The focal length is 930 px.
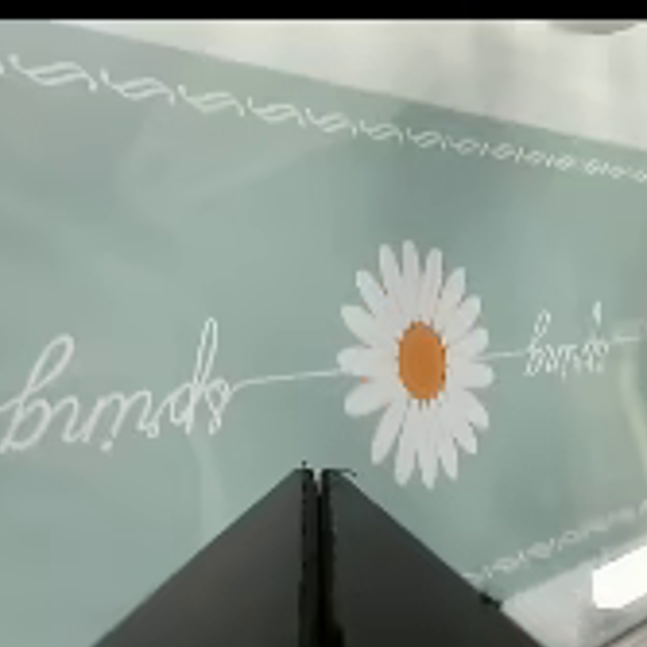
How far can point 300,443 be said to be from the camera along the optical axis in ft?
1.288

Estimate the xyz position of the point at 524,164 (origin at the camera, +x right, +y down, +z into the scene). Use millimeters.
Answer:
(118, -93, 548)

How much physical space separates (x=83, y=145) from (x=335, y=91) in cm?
14.2

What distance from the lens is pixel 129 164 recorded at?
0.345 m

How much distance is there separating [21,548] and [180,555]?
2.51 inches

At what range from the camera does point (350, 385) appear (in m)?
0.420

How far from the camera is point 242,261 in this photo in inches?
14.97

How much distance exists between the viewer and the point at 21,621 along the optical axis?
296 mm

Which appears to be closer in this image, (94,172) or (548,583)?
(94,172)

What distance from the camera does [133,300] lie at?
0.340 m

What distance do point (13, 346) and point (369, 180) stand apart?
200 millimetres

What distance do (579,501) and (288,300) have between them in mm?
256

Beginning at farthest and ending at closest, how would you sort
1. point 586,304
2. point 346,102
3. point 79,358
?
point 586,304 > point 346,102 > point 79,358

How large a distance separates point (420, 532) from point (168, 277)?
18.2 cm

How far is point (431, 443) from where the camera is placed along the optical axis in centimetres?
45.7

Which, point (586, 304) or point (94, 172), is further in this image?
point (586, 304)

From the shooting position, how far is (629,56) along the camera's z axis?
2.181ft

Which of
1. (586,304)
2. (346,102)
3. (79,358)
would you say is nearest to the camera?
(79,358)

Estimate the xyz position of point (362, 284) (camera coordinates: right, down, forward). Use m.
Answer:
(0.018, -0.018, 0.433)

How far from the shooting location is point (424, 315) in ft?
1.522

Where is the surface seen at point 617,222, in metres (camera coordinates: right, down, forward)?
(0.199, -0.068, 0.631)

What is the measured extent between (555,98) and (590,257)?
0.335 feet

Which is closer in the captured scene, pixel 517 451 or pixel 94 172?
pixel 94 172
